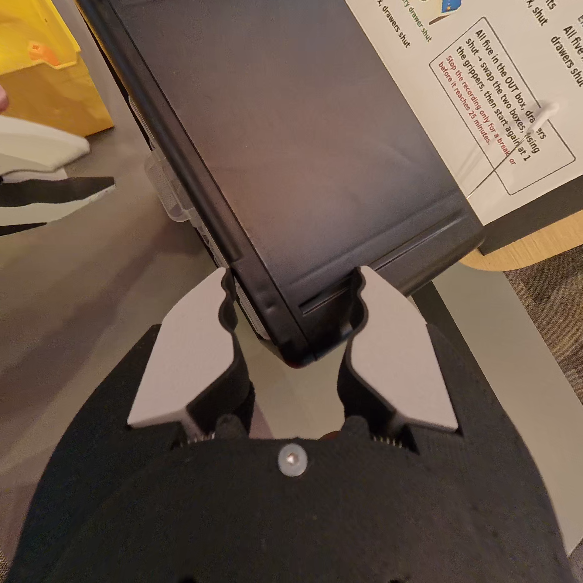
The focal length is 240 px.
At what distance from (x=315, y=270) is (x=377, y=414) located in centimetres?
8.4

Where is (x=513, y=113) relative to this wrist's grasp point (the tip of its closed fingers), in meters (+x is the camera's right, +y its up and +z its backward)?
(0.169, 0.126, -0.043)

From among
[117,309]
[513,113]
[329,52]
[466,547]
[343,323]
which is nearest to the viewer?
[466,547]

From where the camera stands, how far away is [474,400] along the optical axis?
0.214 feet

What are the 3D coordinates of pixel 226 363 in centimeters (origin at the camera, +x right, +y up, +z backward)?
(-2.0, -2.2, -7.4)

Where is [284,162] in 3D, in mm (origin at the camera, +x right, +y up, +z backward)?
(-4, 74, -141)

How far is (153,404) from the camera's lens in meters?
0.063

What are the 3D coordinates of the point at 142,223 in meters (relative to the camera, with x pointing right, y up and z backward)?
(-0.200, 0.090, -0.327)

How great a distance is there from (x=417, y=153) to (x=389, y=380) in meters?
0.160

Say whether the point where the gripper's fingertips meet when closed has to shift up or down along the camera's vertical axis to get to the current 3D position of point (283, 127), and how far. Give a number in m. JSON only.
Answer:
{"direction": "up", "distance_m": 0.087}

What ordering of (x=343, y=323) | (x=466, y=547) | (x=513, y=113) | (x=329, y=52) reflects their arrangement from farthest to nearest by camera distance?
(x=513, y=113) > (x=329, y=52) > (x=343, y=323) > (x=466, y=547)

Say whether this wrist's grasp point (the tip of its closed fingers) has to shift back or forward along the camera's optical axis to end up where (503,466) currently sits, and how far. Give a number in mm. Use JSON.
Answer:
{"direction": "back", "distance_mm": 91}

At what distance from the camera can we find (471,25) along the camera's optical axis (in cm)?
18.5

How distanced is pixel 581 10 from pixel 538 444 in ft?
1.755

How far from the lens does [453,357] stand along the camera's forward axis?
0.077m

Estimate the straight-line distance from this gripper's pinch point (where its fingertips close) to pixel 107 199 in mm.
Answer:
322

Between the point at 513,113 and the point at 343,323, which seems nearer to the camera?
the point at 343,323

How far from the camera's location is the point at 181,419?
60mm

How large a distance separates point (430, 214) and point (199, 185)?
5.56 inches

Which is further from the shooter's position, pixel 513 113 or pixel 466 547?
pixel 513 113

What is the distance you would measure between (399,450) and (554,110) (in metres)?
0.265

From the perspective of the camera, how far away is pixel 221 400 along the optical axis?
6.9cm

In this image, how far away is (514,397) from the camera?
400 mm

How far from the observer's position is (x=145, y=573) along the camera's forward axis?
36 millimetres

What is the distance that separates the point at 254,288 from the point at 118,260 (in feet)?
0.915

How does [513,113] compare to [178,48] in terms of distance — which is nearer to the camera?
[178,48]

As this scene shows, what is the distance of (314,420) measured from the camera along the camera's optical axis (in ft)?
1.093
